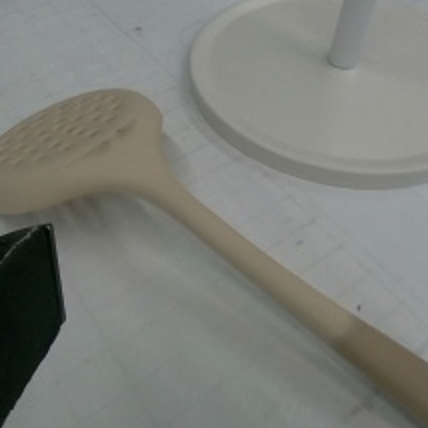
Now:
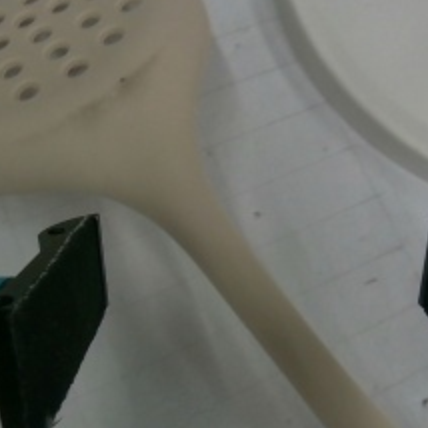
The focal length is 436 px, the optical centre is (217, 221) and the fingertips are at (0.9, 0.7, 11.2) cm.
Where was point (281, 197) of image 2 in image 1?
[228, 207]
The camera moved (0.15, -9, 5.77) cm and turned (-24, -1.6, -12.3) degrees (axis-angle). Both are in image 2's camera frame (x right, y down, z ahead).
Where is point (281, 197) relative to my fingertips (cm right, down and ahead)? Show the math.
Same point in image 1: (228, 207)
Lens distortion: small
Corrected for the turn = (228, 207) rotated by (24, 1.6, 12.3) degrees = (266, 16)
Shift in y = 16 - 197 = -181 px
Pixels from centre = 16 - 221 = -205 px
Depth = (focal length · move down - pixels from centre · move ahead) / shift = (436 · (-9) - (-205) · 5.77) / (-181) = (-3924 - (-1182.85)) / (-181) = -2741.15 / (-181) = 15.1 cm
Right of the camera = (x - centre x) · depth / focal length = (281 - 217) · 15.1 / 436 = 2.2 cm
Down from the camera = (y - centre y) · depth / focal length = (197 - 221) · 15.1 / 436 = -0.8 cm
From the fingertips = (right, down, depth) - fingertips = (2.2, -0.8, 15.1) - (0.9, 0.7, 11.2) = (1.3, -1.5, 3.9) cm
Between the fingers? no
